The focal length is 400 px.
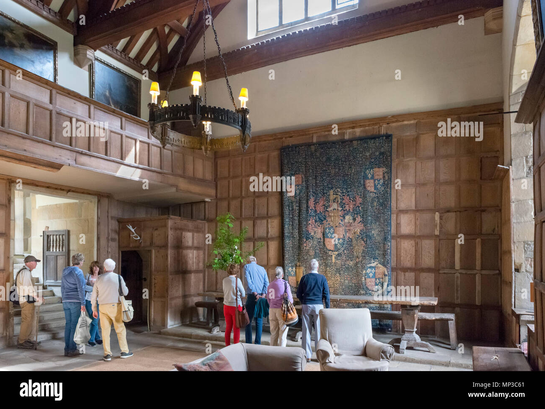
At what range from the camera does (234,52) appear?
31.6 ft

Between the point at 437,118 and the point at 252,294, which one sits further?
the point at 437,118

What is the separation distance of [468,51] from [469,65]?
0.27 metres

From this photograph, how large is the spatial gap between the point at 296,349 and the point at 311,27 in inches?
295

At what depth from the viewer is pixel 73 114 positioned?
22.6 feet

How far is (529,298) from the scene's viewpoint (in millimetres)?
5643

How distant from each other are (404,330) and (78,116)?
273 inches

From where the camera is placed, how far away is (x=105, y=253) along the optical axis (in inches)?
364

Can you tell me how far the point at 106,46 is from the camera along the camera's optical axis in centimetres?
931

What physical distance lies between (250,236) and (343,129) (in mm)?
3294

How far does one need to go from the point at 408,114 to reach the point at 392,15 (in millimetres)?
1973

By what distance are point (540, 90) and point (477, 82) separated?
5286mm

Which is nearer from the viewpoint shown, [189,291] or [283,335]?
[283,335]

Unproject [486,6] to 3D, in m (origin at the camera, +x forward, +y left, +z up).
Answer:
(7.19, -3.85, 3.57)

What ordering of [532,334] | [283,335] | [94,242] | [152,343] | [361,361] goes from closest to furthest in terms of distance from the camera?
[532,334] → [361,361] → [283,335] → [152,343] → [94,242]

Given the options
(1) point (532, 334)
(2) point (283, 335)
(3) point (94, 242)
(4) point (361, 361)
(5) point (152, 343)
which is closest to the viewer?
(1) point (532, 334)

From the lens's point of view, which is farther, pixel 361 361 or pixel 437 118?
pixel 437 118

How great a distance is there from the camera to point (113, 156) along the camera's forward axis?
755 cm

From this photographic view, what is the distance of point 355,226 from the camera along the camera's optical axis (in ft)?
27.1

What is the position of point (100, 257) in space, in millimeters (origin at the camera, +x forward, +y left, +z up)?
(9131, 3938, -1213)

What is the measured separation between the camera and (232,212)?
387 inches

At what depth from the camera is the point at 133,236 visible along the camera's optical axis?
941 centimetres

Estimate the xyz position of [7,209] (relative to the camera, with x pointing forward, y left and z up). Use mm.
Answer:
(7349, 4883, -85)
